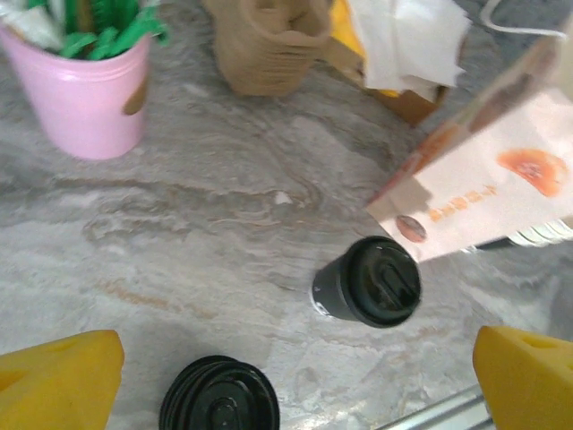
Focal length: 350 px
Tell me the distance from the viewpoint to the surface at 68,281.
The surface at 68,281 sits about 338 mm away.
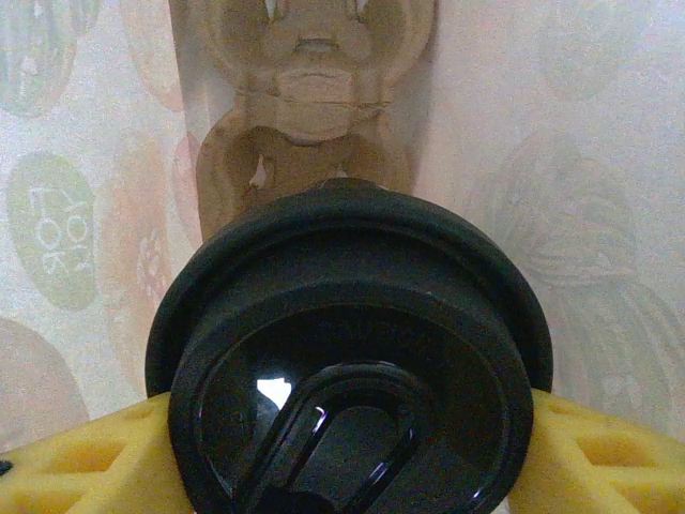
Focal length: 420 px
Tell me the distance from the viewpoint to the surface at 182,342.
The surface at 182,342 sits about 88 mm away.
